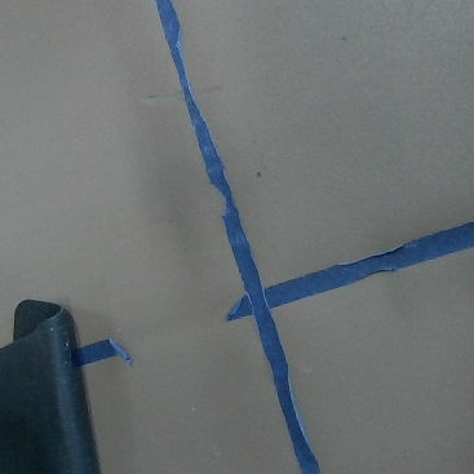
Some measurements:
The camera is 10.6 inches above the work surface.
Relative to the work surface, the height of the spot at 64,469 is 0.6 inches.
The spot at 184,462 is 0.0 inches above the work surface.
